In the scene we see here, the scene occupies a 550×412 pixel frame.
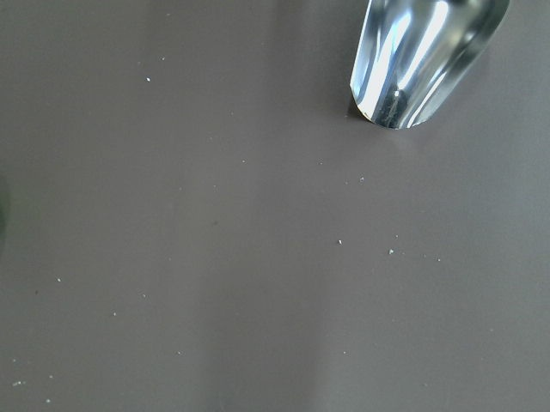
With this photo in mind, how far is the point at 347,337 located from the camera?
1.038ft

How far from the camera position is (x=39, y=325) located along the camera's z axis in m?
0.36

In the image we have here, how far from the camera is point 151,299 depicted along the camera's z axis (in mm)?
344

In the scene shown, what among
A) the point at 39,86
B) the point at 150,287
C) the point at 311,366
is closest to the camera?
the point at 311,366

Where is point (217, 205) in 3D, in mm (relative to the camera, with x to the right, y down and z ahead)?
(-50, 1, 343)

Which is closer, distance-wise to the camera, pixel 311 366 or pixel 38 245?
pixel 311 366

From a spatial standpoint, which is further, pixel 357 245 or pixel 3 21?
pixel 3 21

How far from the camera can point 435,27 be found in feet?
0.97

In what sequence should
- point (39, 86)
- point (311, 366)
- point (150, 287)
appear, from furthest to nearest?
1. point (39, 86)
2. point (150, 287)
3. point (311, 366)

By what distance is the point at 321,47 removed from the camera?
0.34 metres

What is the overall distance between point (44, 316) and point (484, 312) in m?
0.37

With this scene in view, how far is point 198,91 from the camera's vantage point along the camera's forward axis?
0.35 m

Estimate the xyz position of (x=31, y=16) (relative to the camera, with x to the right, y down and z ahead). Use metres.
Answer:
(-0.242, -0.186, 0.390)

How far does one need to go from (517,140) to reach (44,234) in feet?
1.36

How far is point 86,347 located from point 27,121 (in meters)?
0.22

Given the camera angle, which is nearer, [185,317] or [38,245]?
[185,317]

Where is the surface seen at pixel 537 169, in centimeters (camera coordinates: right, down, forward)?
(20.1, -2.7, 30.5)

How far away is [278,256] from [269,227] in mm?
26

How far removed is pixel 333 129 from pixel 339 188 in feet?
0.17

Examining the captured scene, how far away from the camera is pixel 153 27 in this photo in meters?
0.37

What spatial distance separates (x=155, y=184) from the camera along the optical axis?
0.35 meters

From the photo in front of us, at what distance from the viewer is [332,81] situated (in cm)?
33.7

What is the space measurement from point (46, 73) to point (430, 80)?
1.142 feet
